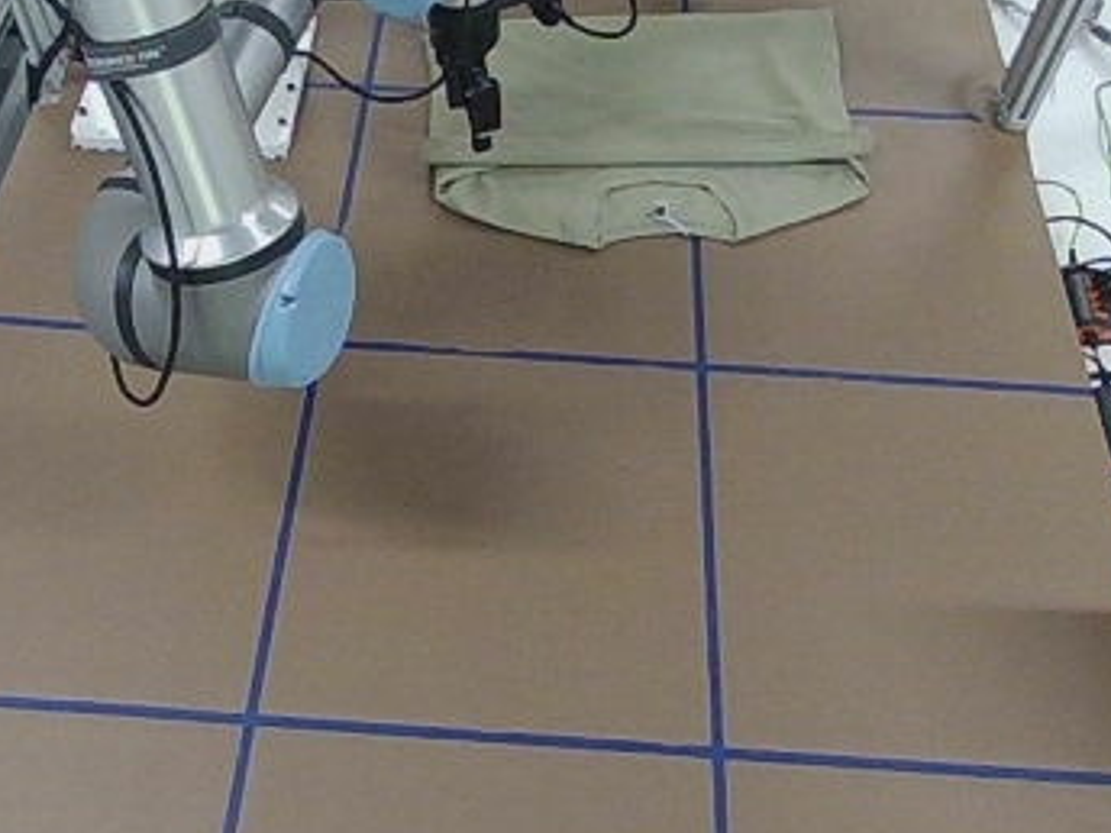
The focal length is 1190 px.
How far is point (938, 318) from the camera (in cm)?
127.3
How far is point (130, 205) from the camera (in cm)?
92.7
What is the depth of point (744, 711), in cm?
102.8
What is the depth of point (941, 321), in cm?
127.1
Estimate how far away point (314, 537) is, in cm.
112.1
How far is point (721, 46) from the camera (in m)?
1.51
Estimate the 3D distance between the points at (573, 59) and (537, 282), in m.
0.36
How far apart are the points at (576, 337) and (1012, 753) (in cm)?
56.2
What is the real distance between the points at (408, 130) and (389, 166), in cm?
6.3
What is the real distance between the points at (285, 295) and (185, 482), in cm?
39.9
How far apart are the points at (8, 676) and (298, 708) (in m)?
0.26
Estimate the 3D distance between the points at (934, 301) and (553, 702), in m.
0.62
